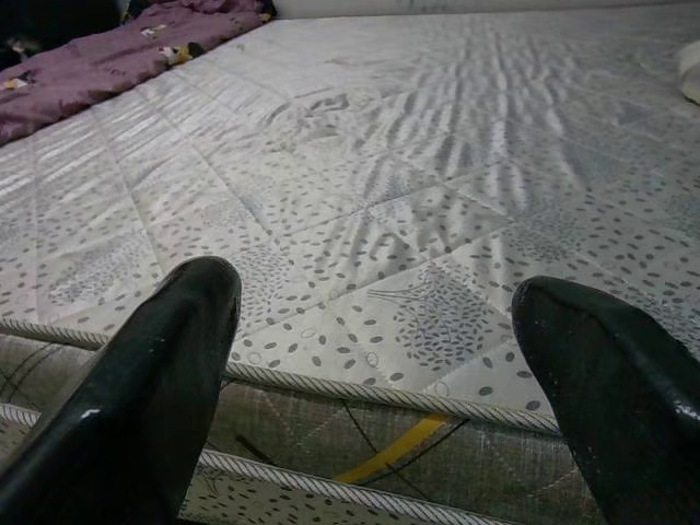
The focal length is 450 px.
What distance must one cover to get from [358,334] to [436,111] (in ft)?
1.50

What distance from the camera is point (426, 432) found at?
0.847 feet

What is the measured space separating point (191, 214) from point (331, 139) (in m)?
0.23

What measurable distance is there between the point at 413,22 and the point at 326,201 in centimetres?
99.3

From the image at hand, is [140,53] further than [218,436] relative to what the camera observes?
Yes

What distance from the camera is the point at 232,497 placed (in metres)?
0.34

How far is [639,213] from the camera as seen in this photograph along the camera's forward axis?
40.4 centimetres

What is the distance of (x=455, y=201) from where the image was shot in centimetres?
44.1

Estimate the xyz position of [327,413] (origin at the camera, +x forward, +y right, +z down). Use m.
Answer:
(0.274, -0.016, 0.095)

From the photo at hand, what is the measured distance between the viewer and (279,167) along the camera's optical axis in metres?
0.54

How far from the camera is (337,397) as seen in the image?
0.897ft

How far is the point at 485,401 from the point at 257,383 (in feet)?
0.47

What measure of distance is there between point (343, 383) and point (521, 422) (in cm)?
10.4

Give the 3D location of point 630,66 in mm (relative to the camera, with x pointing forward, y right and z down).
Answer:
(773, 486, -342)

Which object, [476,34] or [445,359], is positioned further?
[476,34]

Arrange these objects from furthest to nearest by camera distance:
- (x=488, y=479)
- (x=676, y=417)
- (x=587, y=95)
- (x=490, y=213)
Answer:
(x=587, y=95) > (x=490, y=213) > (x=488, y=479) > (x=676, y=417)

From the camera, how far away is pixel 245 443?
296mm

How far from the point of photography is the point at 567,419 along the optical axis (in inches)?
3.27

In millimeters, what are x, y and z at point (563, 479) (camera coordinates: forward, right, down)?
(241, 115, 119)

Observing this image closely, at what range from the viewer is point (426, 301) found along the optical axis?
1.080 ft

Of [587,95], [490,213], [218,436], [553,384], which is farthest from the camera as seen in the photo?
[587,95]

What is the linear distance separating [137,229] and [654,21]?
1193 mm
